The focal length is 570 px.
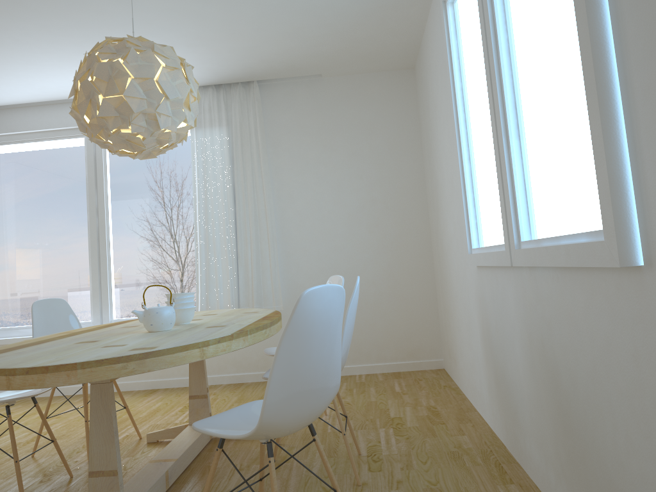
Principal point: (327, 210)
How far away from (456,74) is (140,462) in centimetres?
273

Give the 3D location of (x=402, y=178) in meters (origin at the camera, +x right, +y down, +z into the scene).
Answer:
(0.67, -0.29, 5.12)

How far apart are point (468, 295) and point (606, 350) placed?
1.96 meters

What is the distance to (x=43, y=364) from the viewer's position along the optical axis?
69.2 inches

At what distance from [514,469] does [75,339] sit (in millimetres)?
2022

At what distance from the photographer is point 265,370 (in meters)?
5.03

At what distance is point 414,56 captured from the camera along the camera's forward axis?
193 inches

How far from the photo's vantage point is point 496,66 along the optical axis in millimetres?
2231

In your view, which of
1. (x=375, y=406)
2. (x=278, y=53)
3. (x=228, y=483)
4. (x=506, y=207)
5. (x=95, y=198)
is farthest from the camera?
(x=95, y=198)

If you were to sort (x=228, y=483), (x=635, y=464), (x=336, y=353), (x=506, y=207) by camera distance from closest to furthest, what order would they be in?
(x=635, y=464) < (x=336, y=353) < (x=506, y=207) < (x=228, y=483)

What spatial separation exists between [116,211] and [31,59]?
1.57m

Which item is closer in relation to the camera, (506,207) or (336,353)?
(336,353)

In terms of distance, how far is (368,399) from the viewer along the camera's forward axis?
13.2ft

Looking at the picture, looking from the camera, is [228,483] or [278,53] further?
[278,53]

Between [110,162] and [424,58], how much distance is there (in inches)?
121

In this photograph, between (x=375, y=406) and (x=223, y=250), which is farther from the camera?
(x=223, y=250)

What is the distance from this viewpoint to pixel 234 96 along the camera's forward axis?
523cm

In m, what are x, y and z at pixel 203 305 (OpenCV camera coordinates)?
(-1.10, 0.85, 5.02)

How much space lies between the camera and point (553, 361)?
1967 millimetres

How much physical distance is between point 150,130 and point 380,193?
2733 millimetres

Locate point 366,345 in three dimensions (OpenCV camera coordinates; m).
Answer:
(0.34, 1.19, 5.00)

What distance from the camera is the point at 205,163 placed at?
5.15 metres

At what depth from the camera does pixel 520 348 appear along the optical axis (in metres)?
2.39
